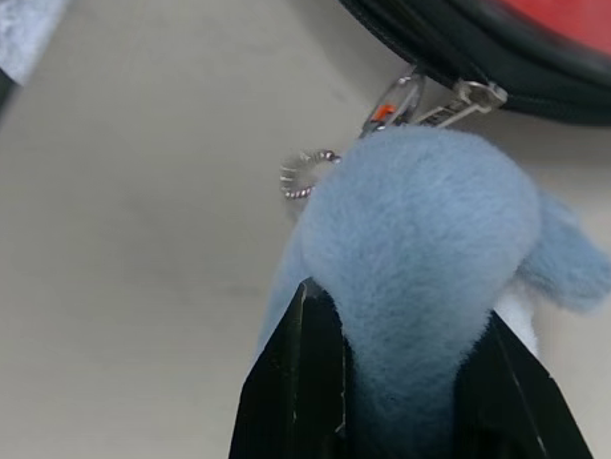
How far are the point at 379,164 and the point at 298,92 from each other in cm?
7.1

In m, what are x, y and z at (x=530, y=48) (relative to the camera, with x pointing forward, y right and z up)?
(0.126, 0.054, 0.043)

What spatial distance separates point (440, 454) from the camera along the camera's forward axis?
0.068 meters

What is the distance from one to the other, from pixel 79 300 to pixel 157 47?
2.66 inches

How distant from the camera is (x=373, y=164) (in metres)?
0.080

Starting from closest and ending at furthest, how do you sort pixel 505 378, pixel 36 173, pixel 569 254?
1. pixel 505 378
2. pixel 569 254
3. pixel 36 173

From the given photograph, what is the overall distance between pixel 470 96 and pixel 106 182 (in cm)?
9.6

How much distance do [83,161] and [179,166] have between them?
0.078 ft

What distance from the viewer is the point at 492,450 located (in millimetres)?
61

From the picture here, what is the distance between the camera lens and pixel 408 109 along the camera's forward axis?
0.467ft

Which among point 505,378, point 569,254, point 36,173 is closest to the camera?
point 505,378

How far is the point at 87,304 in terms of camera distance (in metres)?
0.133

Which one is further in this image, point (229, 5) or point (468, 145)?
point (229, 5)

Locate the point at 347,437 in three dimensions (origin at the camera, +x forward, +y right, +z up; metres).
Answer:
(0.060, 0.005, -0.024)

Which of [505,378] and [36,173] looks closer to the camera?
[505,378]

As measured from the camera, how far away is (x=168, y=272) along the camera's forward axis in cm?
13.7

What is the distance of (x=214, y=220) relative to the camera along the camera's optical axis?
5.51 inches

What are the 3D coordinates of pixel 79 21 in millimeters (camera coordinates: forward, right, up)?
(135, -57, 53)

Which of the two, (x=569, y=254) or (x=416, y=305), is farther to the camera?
(x=569, y=254)

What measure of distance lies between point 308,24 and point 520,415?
0.380 ft

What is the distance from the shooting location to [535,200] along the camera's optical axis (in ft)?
0.276

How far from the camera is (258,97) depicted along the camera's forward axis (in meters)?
0.143

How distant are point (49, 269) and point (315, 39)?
0.091m
